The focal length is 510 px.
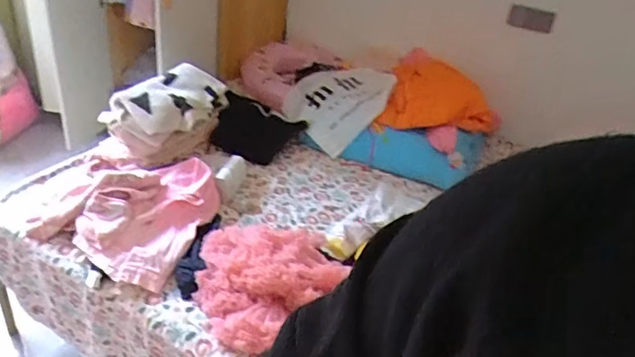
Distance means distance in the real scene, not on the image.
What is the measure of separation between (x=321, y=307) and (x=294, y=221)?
3.649ft

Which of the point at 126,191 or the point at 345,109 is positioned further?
the point at 345,109

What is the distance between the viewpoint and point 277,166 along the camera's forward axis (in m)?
1.730

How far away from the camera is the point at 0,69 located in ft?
7.182

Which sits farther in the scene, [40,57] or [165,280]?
[40,57]

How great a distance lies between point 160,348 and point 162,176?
19.74 inches

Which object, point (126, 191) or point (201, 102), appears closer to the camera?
point (126, 191)

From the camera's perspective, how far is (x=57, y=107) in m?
2.288

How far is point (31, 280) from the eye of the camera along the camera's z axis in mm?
1337

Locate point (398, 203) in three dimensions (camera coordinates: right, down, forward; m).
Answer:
(0.260, 0.079, 1.655)

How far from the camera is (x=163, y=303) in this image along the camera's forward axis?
3.840 feet

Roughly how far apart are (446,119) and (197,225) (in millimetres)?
1100

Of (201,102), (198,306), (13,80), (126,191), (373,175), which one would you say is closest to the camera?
(198,306)

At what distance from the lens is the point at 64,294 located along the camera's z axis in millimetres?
1280

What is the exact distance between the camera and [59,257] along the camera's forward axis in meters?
1.260

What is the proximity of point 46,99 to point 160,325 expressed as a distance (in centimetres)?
170.5

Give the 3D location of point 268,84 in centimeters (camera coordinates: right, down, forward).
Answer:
(-19.1, -36.8, 201.7)

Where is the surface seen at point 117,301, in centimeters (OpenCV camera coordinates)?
(-45.8, 28.1, 117.9)

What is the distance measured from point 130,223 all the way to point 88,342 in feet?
1.139

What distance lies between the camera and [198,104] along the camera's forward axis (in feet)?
5.126

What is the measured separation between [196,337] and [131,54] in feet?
5.021

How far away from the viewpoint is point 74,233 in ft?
4.191

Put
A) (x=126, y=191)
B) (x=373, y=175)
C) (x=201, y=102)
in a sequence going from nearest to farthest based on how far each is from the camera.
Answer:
(x=126, y=191)
(x=201, y=102)
(x=373, y=175)
